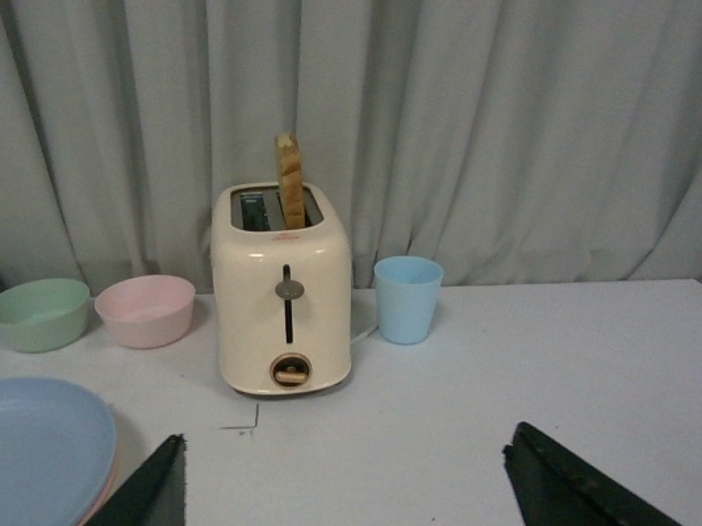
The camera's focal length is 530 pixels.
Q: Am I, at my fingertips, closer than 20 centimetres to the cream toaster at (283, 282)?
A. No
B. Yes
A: A.
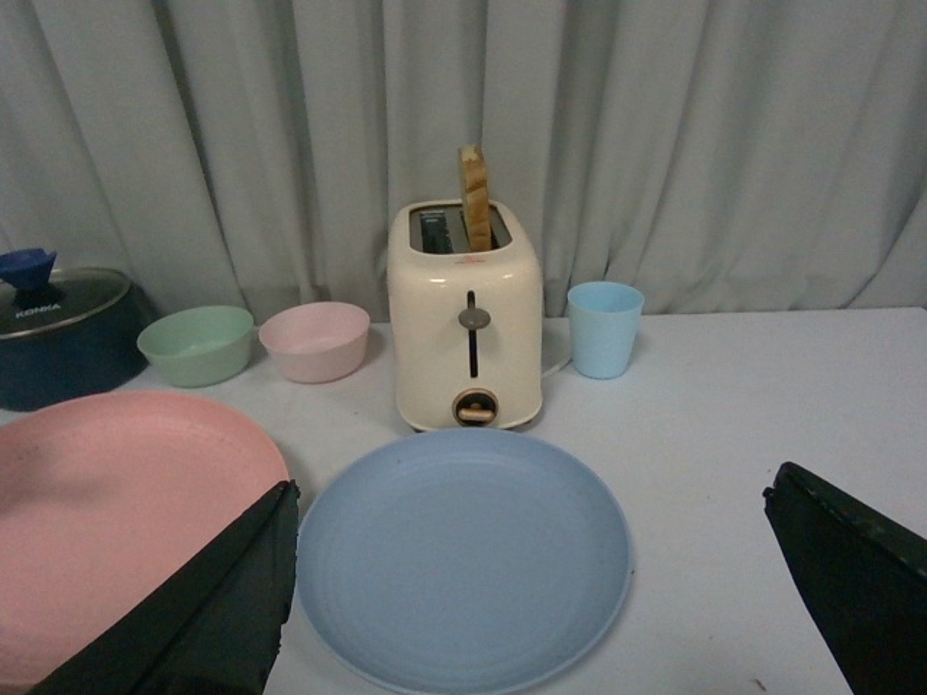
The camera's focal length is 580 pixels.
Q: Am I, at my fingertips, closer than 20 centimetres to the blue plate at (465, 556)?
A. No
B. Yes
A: A.
